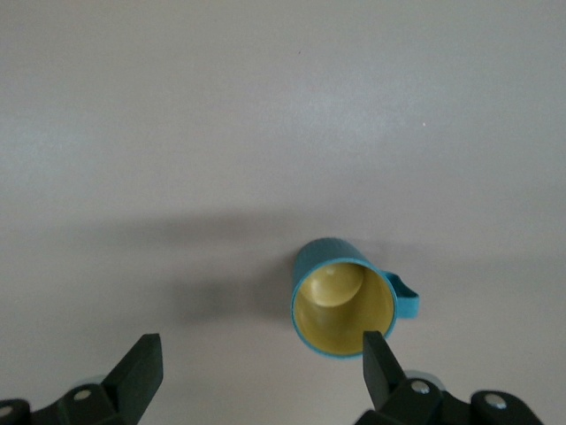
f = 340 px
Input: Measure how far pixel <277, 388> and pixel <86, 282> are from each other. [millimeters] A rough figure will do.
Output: Straight line: 237 mm.
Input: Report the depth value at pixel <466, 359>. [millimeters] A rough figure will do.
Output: Its depth is about 366 mm.
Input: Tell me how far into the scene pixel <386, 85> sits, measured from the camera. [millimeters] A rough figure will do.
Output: The camera is 326 mm from pixel <386, 85>.
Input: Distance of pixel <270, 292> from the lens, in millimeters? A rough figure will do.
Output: Maybe 360 mm.
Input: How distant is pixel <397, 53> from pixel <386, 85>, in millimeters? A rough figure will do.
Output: roughly 30 mm
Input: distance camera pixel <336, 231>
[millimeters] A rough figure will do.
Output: 348 mm, roughly.
